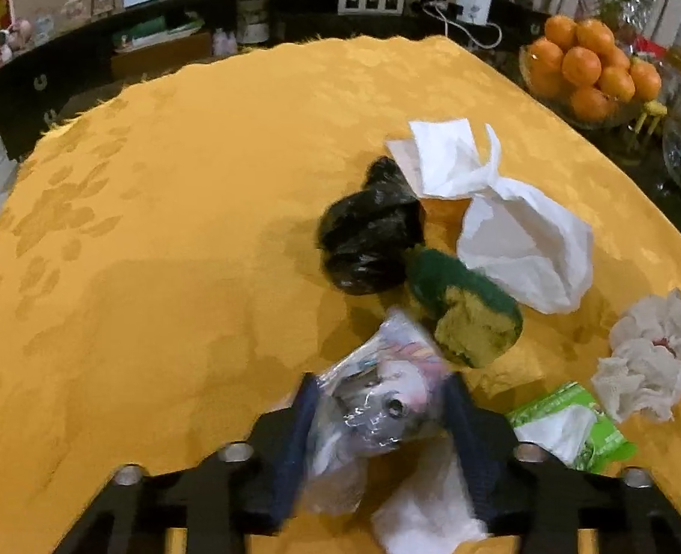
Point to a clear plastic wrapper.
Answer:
[380, 404]

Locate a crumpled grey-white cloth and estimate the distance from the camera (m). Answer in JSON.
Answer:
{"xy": [650, 362], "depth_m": 0.122}

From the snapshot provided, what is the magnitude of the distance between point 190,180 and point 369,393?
207mm

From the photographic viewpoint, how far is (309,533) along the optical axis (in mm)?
112

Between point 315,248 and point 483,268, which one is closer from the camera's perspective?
point 483,268

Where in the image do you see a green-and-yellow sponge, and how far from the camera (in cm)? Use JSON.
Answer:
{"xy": [464, 308], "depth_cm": 14.5}

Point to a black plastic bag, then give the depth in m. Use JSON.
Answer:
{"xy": [368, 230], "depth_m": 0.161}

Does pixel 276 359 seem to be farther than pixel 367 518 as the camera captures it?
Yes

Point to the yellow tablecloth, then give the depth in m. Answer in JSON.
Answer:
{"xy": [169, 254], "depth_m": 0.199}

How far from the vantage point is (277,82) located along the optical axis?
1.213ft

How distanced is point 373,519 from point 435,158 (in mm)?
181

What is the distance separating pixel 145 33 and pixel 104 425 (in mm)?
1327

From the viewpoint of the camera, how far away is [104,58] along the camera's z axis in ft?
2.955

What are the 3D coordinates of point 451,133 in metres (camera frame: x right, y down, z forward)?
(0.066, -0.089, 0.209)

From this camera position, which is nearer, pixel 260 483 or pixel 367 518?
pixel 260 483

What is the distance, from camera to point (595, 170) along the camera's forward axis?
0.282m

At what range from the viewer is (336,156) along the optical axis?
0.879ft

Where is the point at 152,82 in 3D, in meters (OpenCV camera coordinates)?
(-0.246, -0.248, 0.385)

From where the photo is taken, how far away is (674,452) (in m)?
0.120

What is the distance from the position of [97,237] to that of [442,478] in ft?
0.783

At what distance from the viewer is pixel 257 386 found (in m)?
0.151

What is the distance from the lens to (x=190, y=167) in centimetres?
25.6

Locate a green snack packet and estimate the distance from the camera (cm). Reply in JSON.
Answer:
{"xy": [578, 428], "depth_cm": 10.3}
